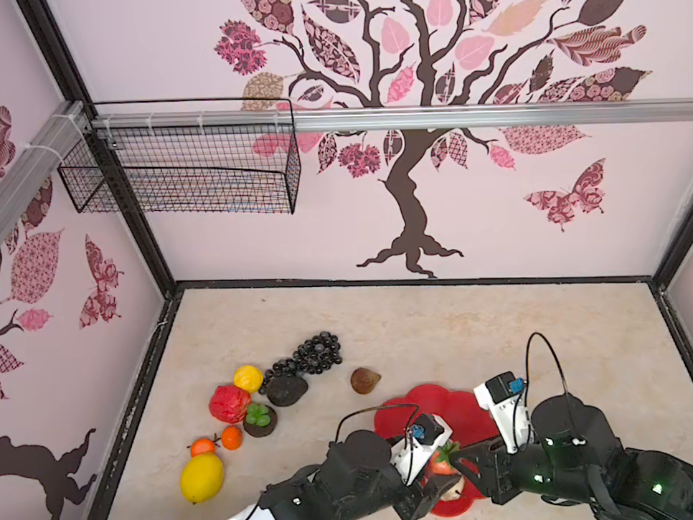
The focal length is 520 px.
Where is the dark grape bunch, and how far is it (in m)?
(321, 353), 1.058 m
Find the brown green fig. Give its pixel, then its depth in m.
(362, 380), 1.016 m
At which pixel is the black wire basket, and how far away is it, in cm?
(116, 171), 100.2 cm
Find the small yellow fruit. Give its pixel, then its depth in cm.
(249, 377), 101.1 cm
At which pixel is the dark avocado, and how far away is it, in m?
(284, 391), 0.985 m
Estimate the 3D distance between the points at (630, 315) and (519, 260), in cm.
28.0
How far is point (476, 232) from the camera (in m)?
1.199
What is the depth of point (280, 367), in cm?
104.2
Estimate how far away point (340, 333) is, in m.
1.139
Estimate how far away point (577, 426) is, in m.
0.501
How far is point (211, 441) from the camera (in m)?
0.962
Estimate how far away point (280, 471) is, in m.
0.937
